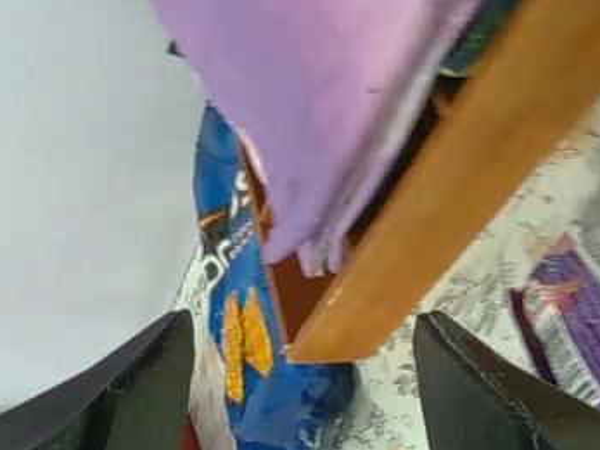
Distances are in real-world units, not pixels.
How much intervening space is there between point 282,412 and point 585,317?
0.224 metres

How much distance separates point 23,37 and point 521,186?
14.40 inches

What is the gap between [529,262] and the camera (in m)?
0.254

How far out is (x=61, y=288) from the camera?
767 millimetres

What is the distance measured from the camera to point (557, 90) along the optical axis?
21.5cm

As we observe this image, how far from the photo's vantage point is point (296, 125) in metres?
0.275

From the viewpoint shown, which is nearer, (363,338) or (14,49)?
(363,338)

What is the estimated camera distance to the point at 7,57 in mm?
481

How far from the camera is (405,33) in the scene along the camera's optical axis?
0.660 feet

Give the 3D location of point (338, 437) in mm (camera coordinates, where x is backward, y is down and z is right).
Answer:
(-397, 125, 23)

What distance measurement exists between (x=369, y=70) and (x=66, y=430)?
166 mm

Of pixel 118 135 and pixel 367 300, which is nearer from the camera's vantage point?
pixel 367 300

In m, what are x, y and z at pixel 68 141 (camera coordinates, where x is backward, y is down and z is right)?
(-0.566, -0.070, -0.193)

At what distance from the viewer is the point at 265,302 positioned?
0.426 m

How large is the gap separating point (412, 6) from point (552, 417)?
14.2 centimetres

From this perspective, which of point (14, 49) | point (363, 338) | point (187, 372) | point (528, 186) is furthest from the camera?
point (14, 49)

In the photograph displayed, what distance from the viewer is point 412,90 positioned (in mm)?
219

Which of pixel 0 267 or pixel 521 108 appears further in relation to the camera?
pixel 0 267

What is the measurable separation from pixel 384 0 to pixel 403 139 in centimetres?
4.9

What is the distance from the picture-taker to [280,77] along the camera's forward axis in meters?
0.280

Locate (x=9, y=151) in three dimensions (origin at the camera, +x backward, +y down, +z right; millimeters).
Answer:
(-563, -61, -241)

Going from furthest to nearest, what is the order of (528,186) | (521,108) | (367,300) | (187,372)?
(367,300)
(528,186)
(521,108)
(187,372)

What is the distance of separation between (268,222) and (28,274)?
44.2cm
